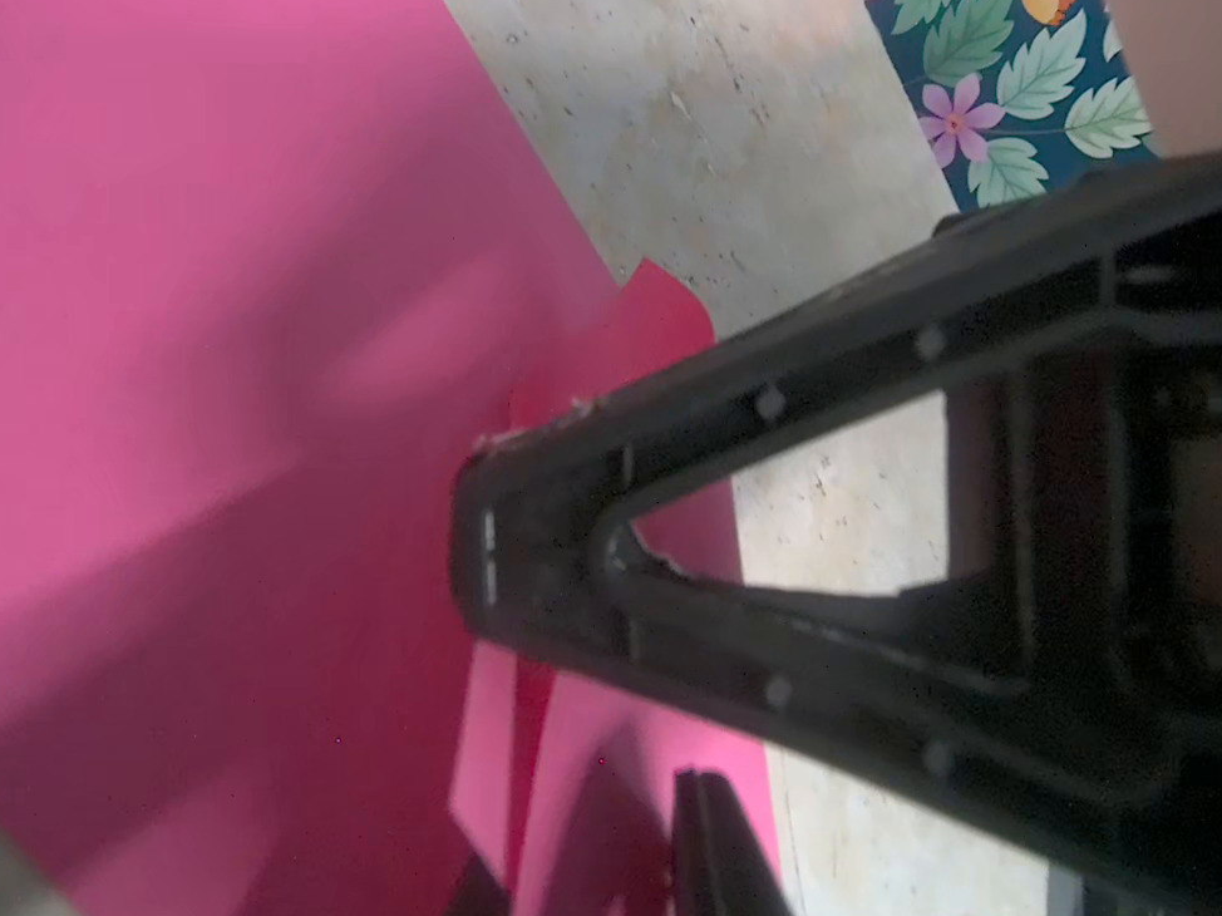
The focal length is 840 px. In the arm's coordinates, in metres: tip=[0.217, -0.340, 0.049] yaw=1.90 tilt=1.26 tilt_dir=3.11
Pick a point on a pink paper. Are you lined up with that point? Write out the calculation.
Pink paper: pixel (11, 200)
Spot straight below the gripper: (629, 813)
Gap right in the image ≈ -0.075 m
Gap up in the image ≈ 0.057 m
Image right, in the arm's axes = (cos(yaw), sin(yaw)) = (cos(1.90), sin(1.90)) = (-0.323, 0.946)
Image up, in the arm's axes = (-sin(yaw), cos(yaw)) = (-0.946, -0.323)
Move = gap right × image right + gap up × image up = -0.075 × (-0.323, 0.946) + 0.057 × (-0.946, -0.323) = (-0.030, -0.089) m
Goal = tip + move = (0.217, -0.340) + (-0.030, -0.089) = (0.187, -0.429) m
Length of the move = √((-0.030)² + (-0.089)²) = 0.094 m
Lined up (within 0.02 m)? 0.094 ≥ 0.02, so no
